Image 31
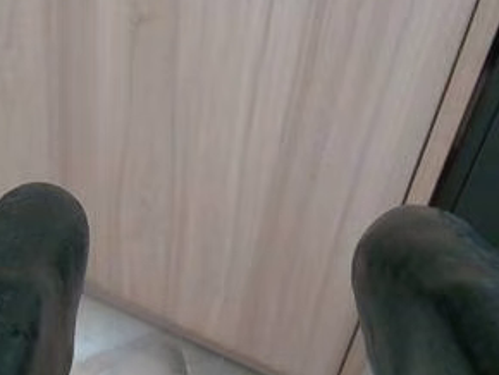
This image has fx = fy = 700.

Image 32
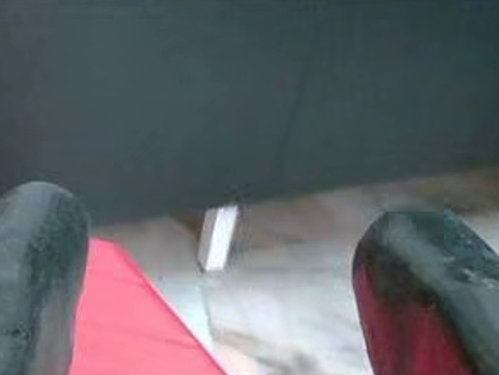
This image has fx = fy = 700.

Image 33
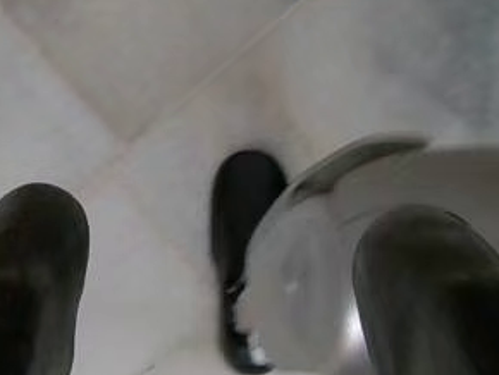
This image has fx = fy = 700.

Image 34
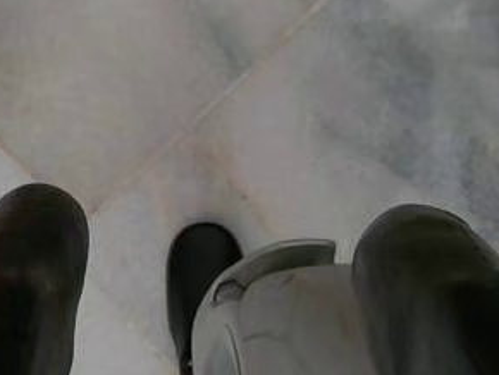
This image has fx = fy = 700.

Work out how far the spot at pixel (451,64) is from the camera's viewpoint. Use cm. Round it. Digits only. 65
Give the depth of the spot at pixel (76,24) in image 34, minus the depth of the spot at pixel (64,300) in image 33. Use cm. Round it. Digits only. 53
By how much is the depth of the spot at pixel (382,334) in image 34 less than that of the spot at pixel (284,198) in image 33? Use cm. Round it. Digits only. 23
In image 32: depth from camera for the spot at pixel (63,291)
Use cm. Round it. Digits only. 8
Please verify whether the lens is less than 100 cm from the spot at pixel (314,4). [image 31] Yep
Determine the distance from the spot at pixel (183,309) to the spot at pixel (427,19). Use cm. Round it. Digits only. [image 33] 33
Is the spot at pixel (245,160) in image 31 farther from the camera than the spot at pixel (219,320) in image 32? Nope
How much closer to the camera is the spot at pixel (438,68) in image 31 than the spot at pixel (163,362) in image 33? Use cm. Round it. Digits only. 13
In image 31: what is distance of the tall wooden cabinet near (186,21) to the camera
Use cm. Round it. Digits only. 55
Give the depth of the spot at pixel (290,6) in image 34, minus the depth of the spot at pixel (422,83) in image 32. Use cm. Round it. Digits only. -35
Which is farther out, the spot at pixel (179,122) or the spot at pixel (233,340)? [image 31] spot at pixel (233,340)
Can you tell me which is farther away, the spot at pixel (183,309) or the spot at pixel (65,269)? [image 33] spot at pixel (183,309)
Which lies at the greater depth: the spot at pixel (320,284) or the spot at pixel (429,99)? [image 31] spot at pixel (320,284)
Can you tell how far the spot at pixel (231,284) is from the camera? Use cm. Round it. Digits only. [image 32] 119
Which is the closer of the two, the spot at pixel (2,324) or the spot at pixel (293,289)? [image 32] spot at pixel (2,324)
